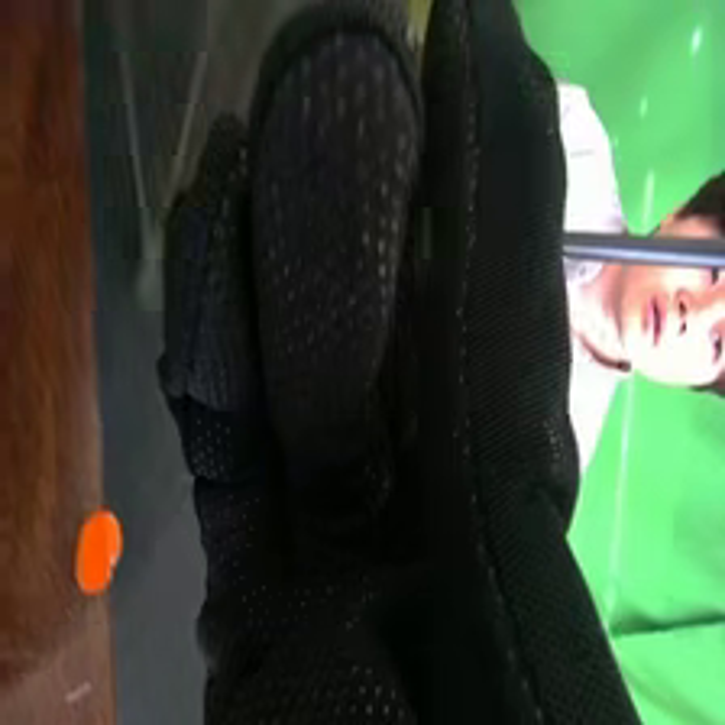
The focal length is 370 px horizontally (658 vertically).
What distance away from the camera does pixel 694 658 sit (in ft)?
3.28

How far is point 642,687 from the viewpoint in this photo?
1044mm

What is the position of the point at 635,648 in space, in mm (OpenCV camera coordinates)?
(780, 470, 1047)

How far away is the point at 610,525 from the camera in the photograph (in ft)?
3.48

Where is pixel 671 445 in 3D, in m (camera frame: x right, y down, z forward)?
(0.839, 0.132, 0.994)

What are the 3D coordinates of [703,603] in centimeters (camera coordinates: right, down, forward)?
(91.3, 37.1, 98.2)

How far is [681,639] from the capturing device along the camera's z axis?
1.01 m

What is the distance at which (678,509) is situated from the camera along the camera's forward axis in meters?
0.99

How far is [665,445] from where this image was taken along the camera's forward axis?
1000mm

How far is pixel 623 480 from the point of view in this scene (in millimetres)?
1042

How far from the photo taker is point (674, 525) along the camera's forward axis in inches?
39.34

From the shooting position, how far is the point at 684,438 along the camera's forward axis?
0.98 meters
